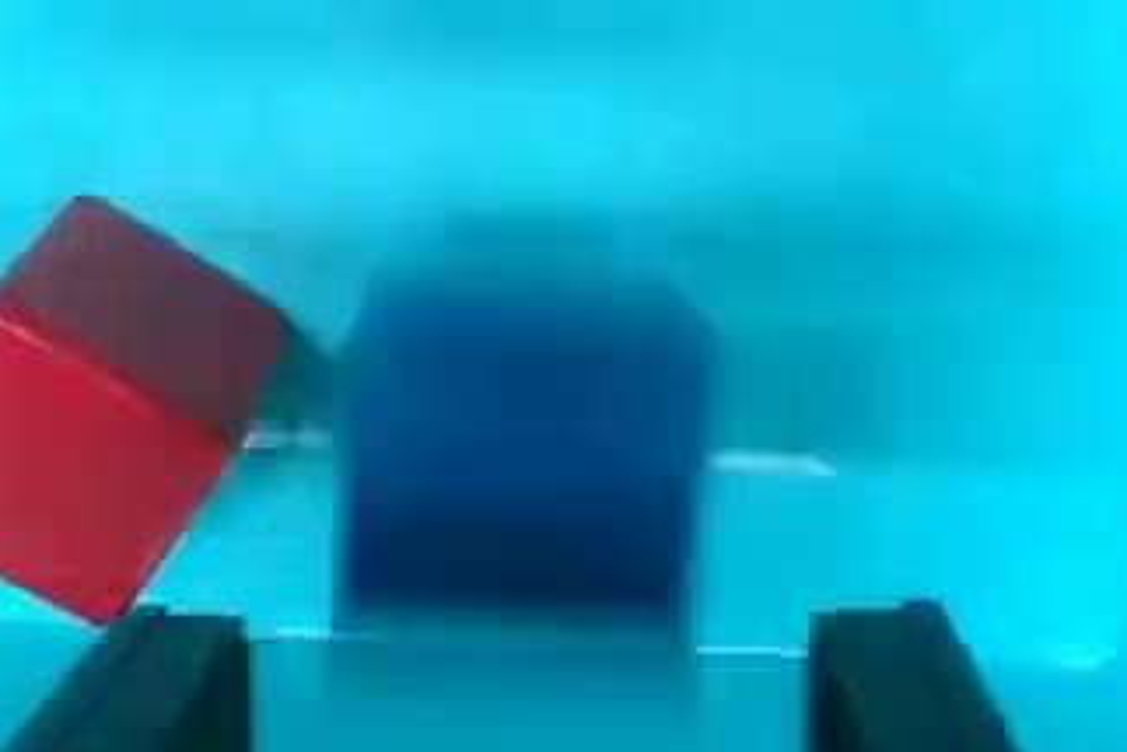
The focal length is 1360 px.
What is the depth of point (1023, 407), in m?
0.287
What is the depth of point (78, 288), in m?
0.232
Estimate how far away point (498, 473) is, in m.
0.249
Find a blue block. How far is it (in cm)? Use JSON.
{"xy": [519, 438], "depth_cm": 25.0}
